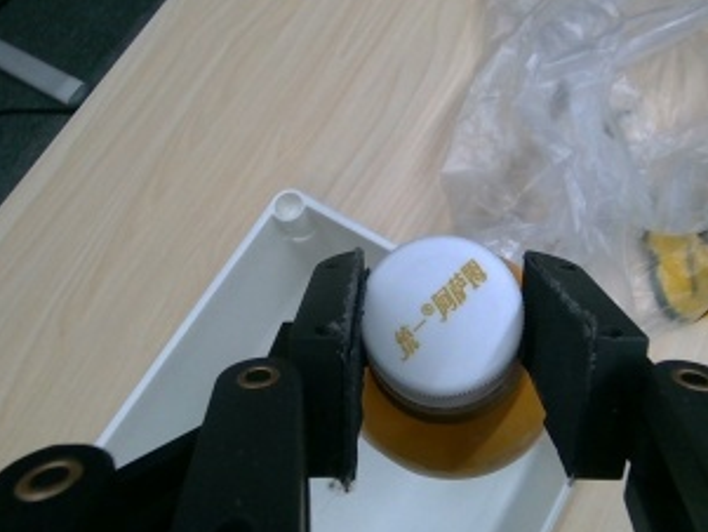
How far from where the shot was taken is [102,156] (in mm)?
424

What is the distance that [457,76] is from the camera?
0.384 metres

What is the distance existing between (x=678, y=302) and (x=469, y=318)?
27.5 centimetres

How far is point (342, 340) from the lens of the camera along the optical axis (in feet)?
0.247

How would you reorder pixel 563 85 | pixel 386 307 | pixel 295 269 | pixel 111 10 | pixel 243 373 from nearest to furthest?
pixel 243 373 → pixel 386 307 → pixel 563 85 → pixel 295 269 → pixel 111 10

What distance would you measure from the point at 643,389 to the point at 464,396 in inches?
1.19

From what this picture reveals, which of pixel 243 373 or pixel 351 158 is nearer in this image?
pixel 243 373

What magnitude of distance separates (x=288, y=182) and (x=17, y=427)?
24.7 cm

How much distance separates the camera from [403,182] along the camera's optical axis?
365 mm

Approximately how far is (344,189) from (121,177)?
0.589 feet

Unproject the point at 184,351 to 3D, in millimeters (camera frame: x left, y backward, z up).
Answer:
(89, -279, -45)

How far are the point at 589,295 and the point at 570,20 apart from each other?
0.290m

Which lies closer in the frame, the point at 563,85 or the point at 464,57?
the point at 563,85

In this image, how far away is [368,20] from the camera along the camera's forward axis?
0.418 m

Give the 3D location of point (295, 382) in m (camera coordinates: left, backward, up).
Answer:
(0.008, -0.070, -0.016)

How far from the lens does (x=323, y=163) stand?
1.254ft

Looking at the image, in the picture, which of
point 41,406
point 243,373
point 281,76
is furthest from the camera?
point 281,76

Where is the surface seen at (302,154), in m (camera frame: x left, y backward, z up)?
(0.038, -0.389, 0.084)

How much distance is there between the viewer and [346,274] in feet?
0.317

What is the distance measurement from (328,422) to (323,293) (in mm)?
22

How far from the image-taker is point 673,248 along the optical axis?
301 millimetres

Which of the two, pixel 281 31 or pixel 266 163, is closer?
pixel 266 163

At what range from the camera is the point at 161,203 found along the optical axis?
39.9 cm
